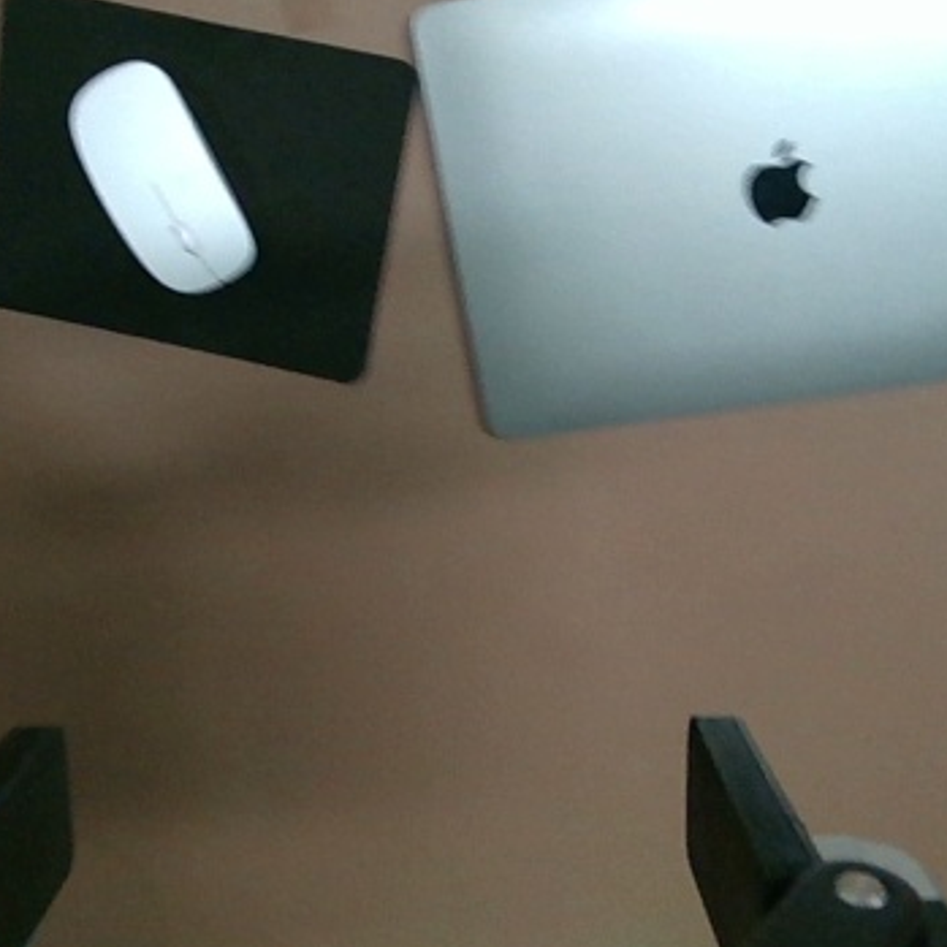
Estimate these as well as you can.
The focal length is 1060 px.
**How far ahead of the fingertips is the silver-grey laptop @ <818, 161>, measured along the gripper's pointing direction in inches?**
13 inches.

**alignment move for the silver-grey laptop @ <818, 161> in inches?**
Right by 7 inches and up by 5 inches.

